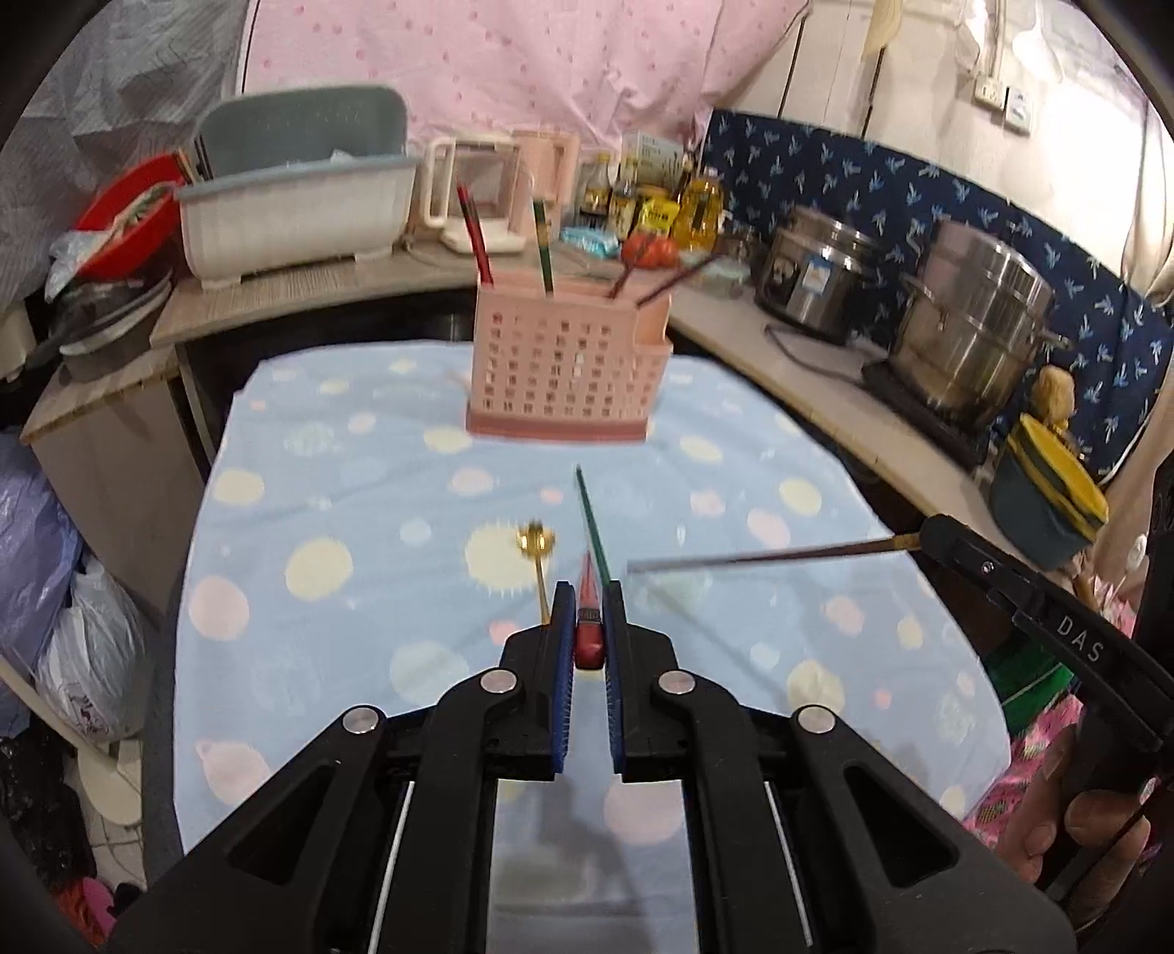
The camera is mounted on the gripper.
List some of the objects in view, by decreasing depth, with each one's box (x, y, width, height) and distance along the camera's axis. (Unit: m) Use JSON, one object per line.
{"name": "yellow oil bottle", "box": [671, 167, 53, 85], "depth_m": 0.967}
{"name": "stainless steel pot", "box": [756, 208, 123, 135], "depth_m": 0.772}
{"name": "white plastic bin", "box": [177, 156, 242, 132], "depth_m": 0.535}
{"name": "pink plastic basket", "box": [467, 271, 205, 171], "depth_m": 0.396}
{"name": "gold spoon", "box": [517, 521, 38, 104], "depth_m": 0.333}

